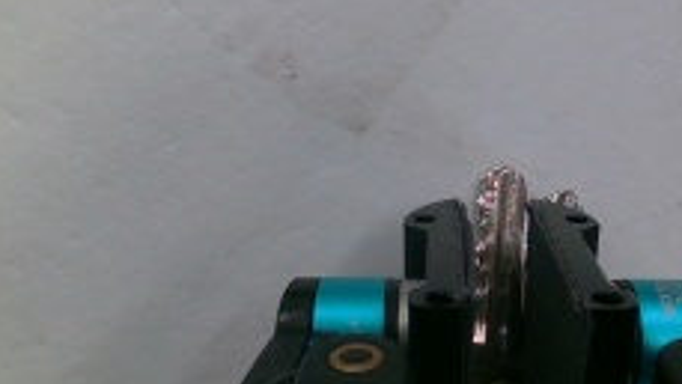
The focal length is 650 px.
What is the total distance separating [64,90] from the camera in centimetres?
11.9

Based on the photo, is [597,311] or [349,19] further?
[349,19]

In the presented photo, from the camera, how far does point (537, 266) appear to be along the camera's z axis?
0.283 feet

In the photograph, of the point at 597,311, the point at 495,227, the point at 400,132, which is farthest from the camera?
the point at 400,132

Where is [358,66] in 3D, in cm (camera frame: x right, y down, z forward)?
(0.4, -2.3, 12.1)

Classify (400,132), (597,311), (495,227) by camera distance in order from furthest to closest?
(400,132), (495,227), (597,311)

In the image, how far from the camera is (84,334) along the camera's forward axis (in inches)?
4.26

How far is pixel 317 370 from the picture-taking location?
0.066m

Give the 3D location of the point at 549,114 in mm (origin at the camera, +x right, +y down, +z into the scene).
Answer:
(40, -15, 120)

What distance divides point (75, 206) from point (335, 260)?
4.3 centimetres

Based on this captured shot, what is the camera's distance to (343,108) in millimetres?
119

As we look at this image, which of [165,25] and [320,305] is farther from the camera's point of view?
[165,25]

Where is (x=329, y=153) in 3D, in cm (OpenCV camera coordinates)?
(-0.2, -0.7, 11.7)

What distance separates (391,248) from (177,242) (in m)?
0.036

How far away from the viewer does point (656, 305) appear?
0.241ft

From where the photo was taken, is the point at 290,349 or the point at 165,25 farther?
the point at 165,25

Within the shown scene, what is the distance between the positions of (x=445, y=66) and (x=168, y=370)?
0.072m

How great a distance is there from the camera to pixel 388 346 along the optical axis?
6.8 cm

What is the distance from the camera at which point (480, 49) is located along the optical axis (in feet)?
0.402

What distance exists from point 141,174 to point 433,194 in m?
0.050

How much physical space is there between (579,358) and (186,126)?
0.254 feet

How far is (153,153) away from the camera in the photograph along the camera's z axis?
11.6cm
